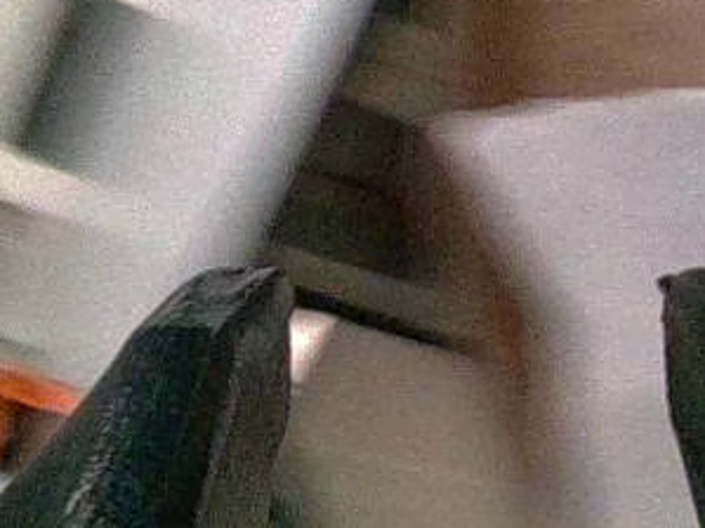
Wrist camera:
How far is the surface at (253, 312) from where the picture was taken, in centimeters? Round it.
9 cm
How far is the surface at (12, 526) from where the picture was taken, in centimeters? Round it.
7 cm
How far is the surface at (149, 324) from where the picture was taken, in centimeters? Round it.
9 cm
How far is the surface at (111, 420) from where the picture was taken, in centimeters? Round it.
7 cm
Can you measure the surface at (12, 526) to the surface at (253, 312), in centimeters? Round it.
3 cm
